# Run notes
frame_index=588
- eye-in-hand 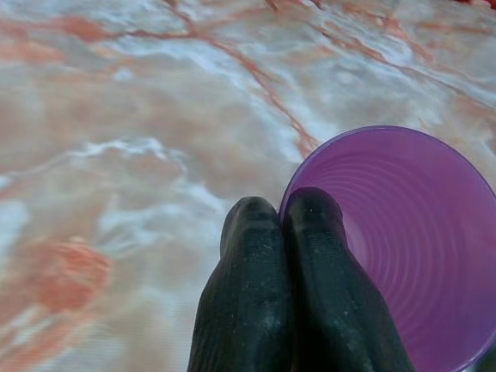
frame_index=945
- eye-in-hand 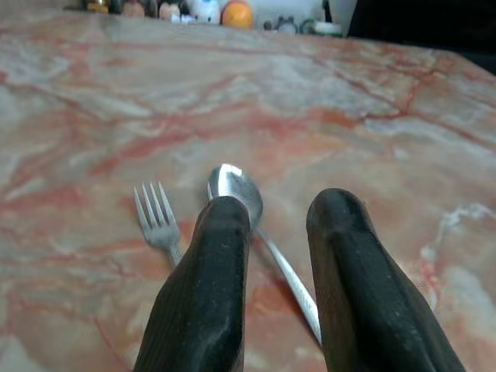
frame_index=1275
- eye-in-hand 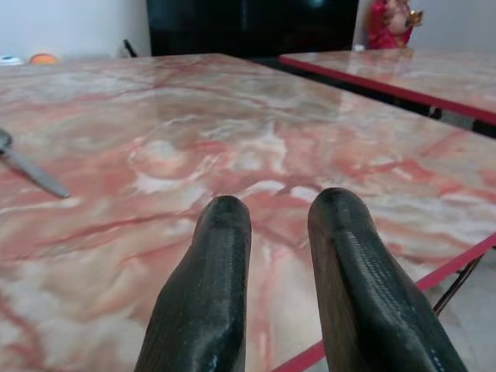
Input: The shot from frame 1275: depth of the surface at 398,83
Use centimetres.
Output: ~77.8 centimetres
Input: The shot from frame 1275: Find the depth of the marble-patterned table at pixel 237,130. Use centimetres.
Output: ~44.1 centimetres
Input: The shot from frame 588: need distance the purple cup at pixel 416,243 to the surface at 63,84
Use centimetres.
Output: ~29.3 centimetres
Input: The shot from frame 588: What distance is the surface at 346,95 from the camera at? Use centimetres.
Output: ~35.7 centimetres
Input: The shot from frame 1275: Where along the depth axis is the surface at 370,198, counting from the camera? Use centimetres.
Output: ~30.2 centimetres
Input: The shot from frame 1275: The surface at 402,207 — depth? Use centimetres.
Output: ~29.1 centimetres
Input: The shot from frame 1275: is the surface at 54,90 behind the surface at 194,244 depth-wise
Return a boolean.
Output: true
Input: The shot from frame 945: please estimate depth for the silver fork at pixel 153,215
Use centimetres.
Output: ~25.5 centimetres
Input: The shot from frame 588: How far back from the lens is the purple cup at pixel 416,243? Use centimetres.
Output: ~13.3 centimetres
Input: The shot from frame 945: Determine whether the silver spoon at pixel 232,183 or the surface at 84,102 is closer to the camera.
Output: the silver spoon at pixel 232,183
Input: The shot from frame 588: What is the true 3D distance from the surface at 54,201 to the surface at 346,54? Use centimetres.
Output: ~36.5 centimetres
